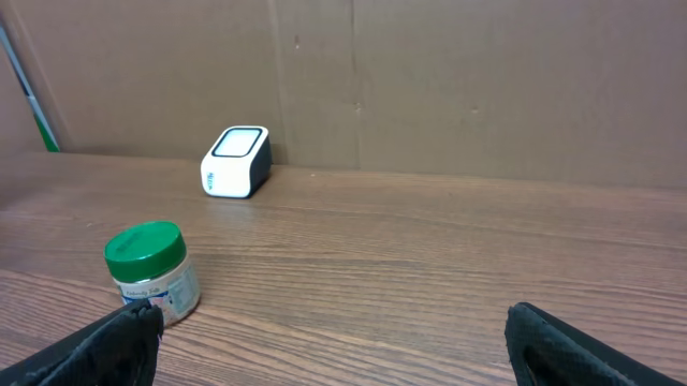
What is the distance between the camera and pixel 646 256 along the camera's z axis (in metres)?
0.39

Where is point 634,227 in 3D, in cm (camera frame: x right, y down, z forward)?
(37.1, 4.6, 43.4)

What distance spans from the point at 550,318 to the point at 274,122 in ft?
2.09

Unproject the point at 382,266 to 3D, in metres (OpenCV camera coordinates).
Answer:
(0.048, 0.085, 0.397)

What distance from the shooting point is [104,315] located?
0.35 meters

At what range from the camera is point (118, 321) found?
75mm

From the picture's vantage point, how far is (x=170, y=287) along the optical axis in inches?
12.44

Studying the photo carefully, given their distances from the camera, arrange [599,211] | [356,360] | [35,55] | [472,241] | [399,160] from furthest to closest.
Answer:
[35,55] → [399,160] → [599,211] → [472,241] → [356,360]

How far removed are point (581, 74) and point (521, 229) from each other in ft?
0.80

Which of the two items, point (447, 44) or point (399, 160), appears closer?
point (447, 44)

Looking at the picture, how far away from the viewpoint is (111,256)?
302 mm

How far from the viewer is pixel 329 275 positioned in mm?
391

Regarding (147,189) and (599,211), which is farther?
(147,189)

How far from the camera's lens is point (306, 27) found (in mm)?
574

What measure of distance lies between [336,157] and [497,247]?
341 millimetres

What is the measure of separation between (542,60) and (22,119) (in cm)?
115.9

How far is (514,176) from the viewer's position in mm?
578
